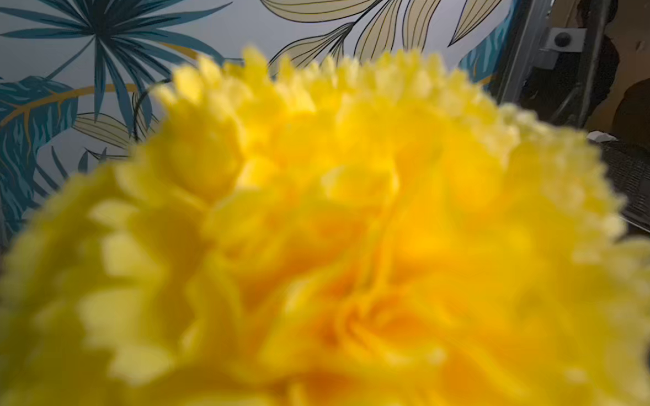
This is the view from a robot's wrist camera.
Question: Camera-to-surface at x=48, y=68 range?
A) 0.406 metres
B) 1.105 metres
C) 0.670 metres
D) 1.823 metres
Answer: C) 0.670 metres

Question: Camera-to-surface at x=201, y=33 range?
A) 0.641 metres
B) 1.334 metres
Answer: A) 0.641 metres

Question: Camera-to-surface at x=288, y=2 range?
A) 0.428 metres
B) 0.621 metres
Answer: B) 0.621 metres

